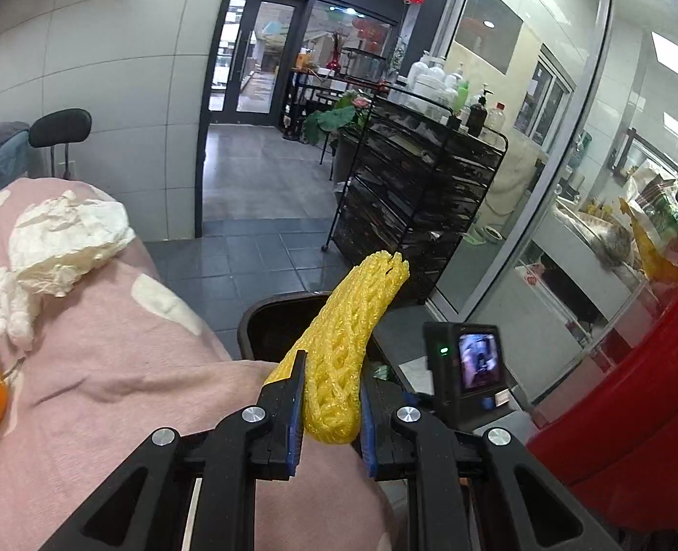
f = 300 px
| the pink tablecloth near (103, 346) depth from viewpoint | 14.3 centimetres |
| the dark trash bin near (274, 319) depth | 49.3 centimetres |
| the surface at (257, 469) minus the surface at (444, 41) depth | -102.9 centimetres |
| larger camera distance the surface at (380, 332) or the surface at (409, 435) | The surface at (380, 332) |
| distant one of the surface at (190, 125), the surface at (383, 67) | The surface at (383, 67) |
